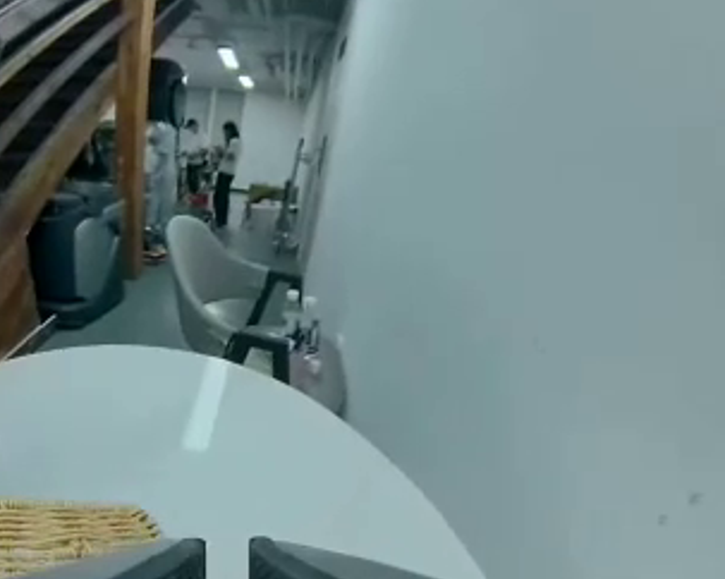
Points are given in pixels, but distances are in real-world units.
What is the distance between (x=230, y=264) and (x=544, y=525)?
1.037m

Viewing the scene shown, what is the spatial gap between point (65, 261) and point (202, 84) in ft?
9.578

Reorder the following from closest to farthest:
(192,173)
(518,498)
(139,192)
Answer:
(518,498) < (139,192) < (192,173)

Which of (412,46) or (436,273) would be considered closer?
(436,273)

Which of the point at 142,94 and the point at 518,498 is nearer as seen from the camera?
the point at 518,498

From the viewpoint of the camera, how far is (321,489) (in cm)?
29.0

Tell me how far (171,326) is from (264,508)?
2016mm

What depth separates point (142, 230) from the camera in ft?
7.667

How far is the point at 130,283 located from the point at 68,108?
1309mm

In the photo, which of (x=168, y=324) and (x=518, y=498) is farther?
(x=168, y=324)

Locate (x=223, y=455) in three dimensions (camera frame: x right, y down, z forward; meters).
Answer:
(-0.117, 0.149, 0.284)

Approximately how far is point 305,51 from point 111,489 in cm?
415.5

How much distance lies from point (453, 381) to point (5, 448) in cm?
54.9

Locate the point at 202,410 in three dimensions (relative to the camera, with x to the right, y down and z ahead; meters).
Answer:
(-0.158, 0.122, 0.329)

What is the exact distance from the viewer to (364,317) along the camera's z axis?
1.070 meters

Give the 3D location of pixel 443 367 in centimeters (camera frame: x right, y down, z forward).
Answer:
(12.7, 11.5, 57.2)

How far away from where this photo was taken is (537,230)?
0.435 meters

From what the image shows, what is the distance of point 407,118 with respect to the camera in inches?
39.91

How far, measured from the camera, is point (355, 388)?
989 mm

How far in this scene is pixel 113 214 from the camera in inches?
68.11

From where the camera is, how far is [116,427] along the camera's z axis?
26.4 cm

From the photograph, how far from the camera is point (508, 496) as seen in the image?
0.352 meters

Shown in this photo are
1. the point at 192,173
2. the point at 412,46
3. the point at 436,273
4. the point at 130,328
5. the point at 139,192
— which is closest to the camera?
the point at 436,273
